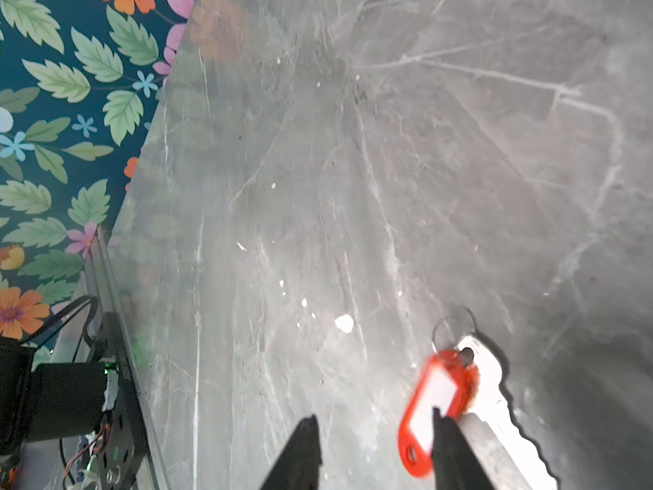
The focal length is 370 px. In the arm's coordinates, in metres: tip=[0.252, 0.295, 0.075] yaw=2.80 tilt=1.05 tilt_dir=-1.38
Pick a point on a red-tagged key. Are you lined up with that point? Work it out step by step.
Red-tagged key: at (444, 390)
Spot straight below the gripper: (477, 417)
Error right in the image ≈ -0.007 m
Error up in the image ≈ 0.009 m
Image right, in the arm's axes = (cos(yaw), sin(yaw)) = (cos(2.80), sin(2.80)) = (-0.942, 0.335)
Image up, in the arm's axes = (-sin(yaw), cos(yaw)) = (-0.335, -0.942)
Move = error right * image right + error up * image up = -0.007 * (-0.942, 0.335) + 0.009 * (-0.335, -0.942) = (0.004, -0.011) m
Target = tip + move = (0.252, 0.295) + (0.004, -0.011) = (0.256, 0.284) m
Length of the move = sqrt(0.004^2 + (-0.011)^2) = 0.012 m
Lined up (within 0.02 m)? 0.012 < 0.02, so yes
